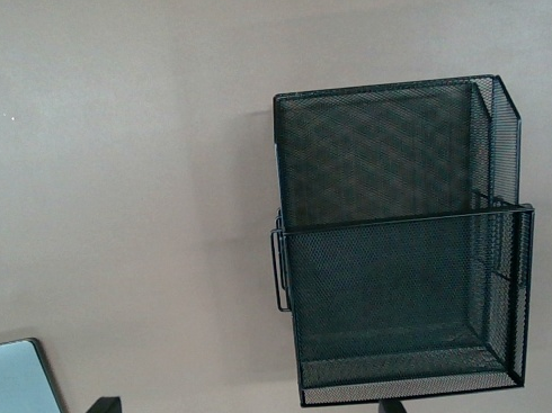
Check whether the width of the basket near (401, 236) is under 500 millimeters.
Yes.

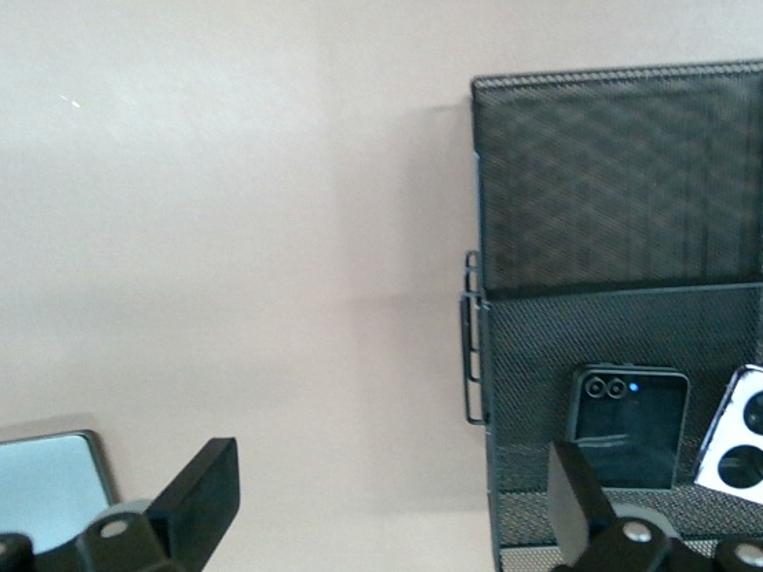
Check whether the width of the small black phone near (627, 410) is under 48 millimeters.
No.

